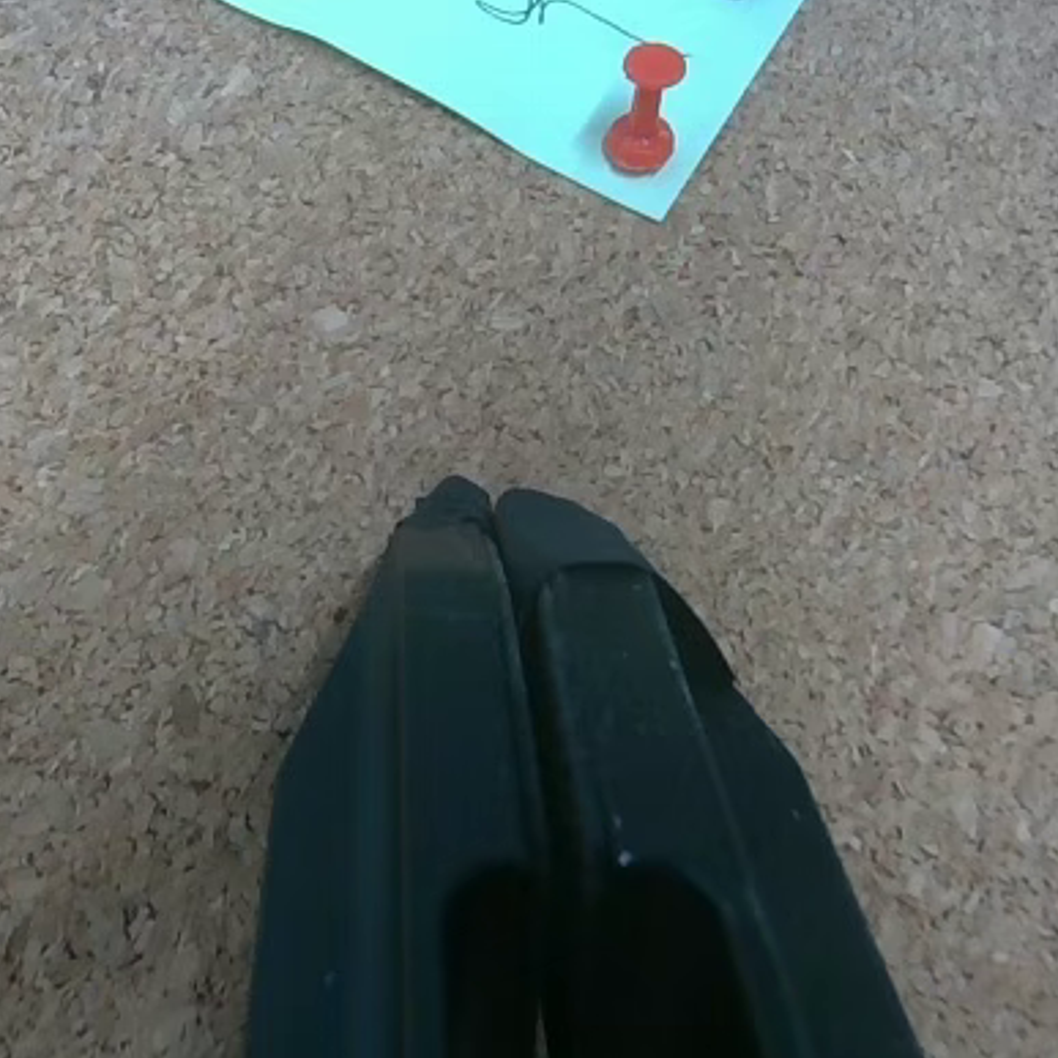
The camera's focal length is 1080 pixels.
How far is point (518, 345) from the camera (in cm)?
11.6
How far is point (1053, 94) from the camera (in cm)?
13.8
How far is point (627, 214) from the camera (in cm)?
12.5
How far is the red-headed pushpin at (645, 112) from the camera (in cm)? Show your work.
Real size ≈ 1.5 cm
Edges: (631, 172), (663, 45)
Size in the image = √((663 − 631)² + (172 − 45)²) = 131 px
Distance = focal length × real size / size in the image = 1080 × 1.5 / 131 = 12.4 cm
